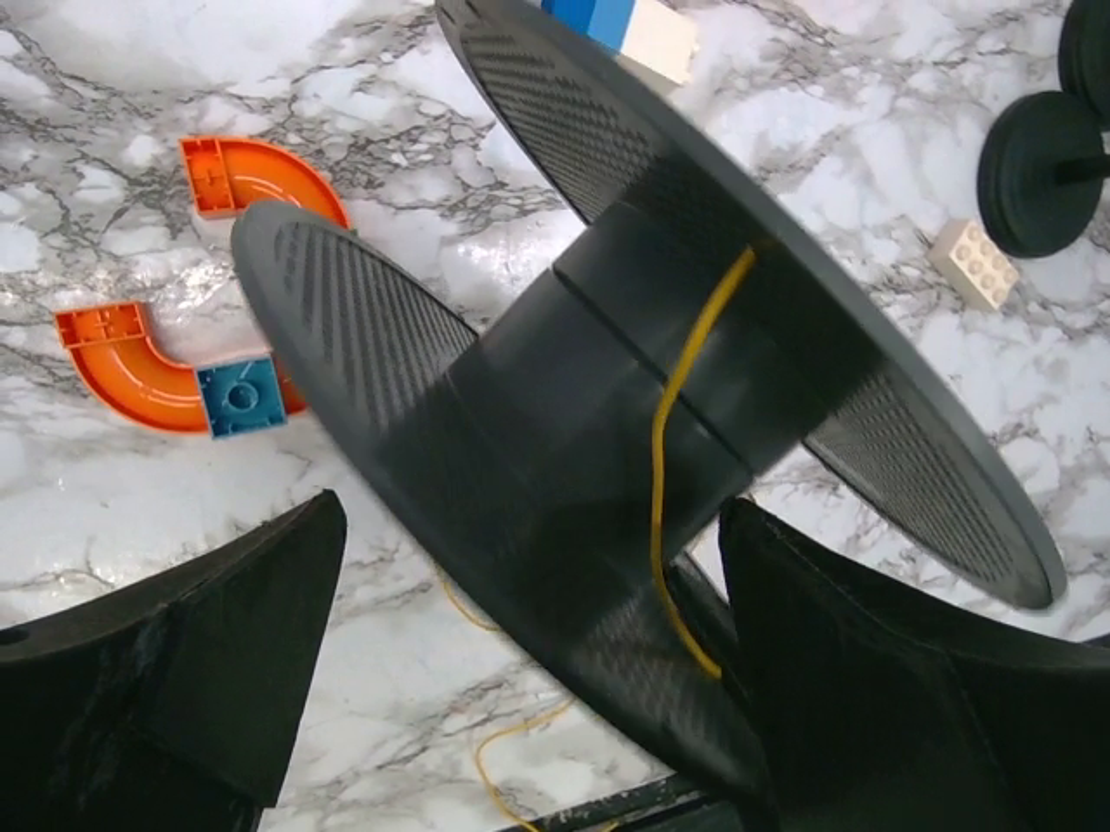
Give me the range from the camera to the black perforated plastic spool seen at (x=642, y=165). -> 117 millimetres.
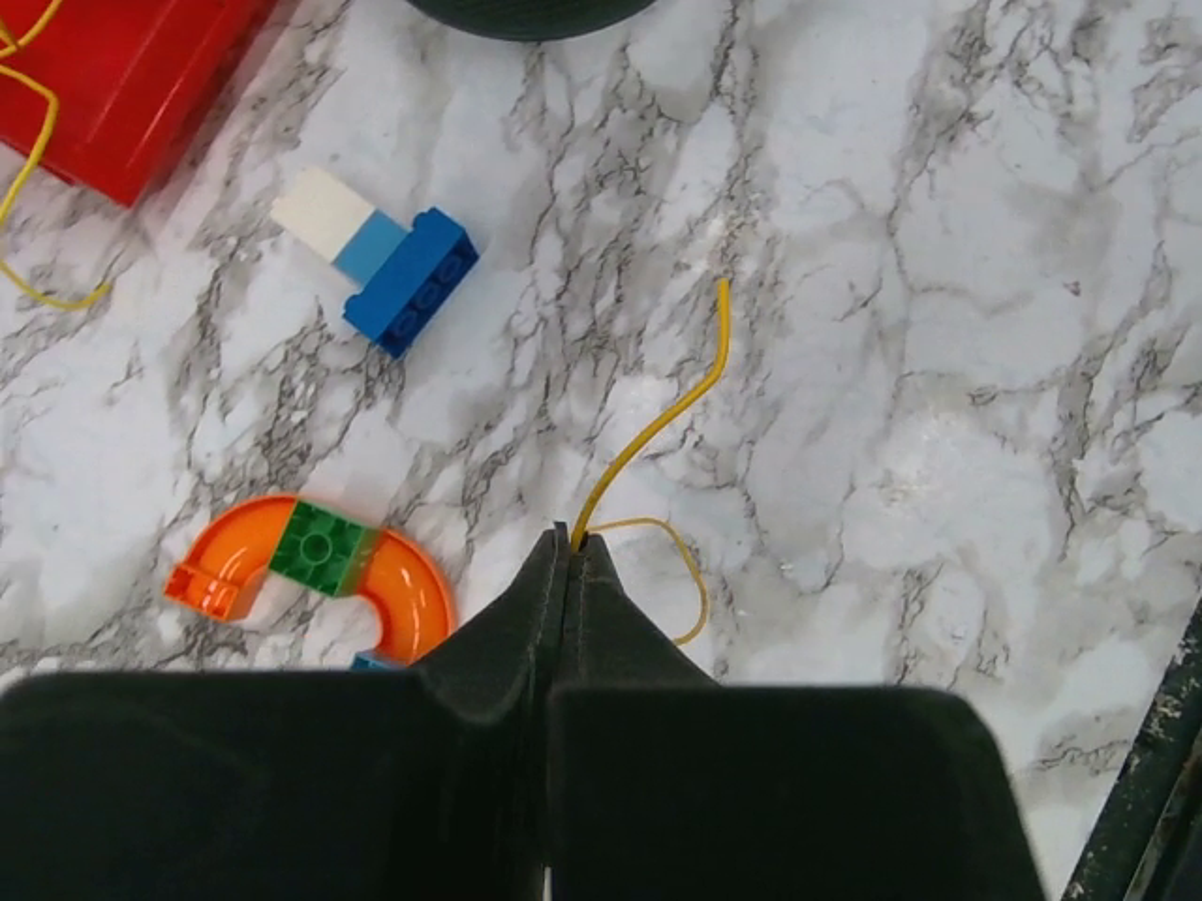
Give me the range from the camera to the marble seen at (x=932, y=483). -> 333 millimetres.
